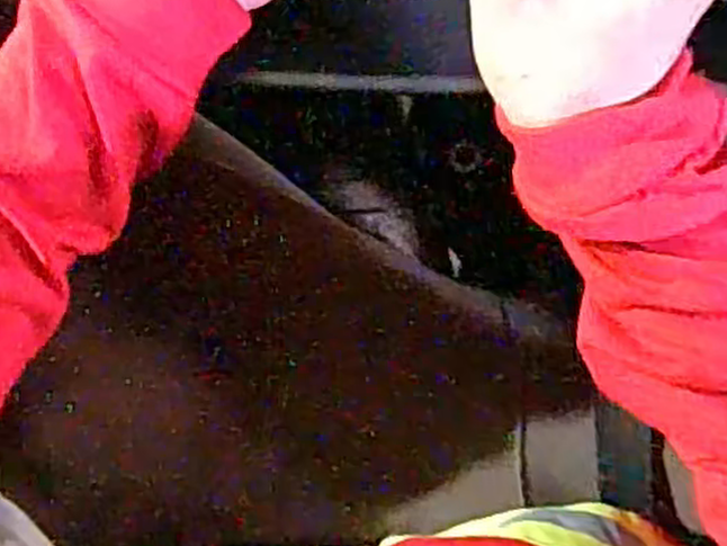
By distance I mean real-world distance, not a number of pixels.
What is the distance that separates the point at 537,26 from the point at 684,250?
87 mm

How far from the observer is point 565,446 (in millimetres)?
400

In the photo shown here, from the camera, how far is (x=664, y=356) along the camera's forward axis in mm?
317

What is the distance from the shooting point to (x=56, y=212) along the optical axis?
0.859ft

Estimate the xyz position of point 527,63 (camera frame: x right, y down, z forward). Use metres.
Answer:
(0.047, -0.064, 0.251)

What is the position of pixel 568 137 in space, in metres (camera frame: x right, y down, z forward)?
(0.060, -0.043, 0.264)

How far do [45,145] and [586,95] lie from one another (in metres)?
0.168

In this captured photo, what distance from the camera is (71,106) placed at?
0.248 m

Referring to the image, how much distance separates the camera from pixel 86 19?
0.240 metres

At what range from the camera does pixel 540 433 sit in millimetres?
402

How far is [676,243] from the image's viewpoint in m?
0.282

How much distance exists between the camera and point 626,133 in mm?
260

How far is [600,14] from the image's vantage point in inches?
9.41

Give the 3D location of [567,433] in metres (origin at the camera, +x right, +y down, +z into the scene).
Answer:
(0.084, 0.066, 0.401)
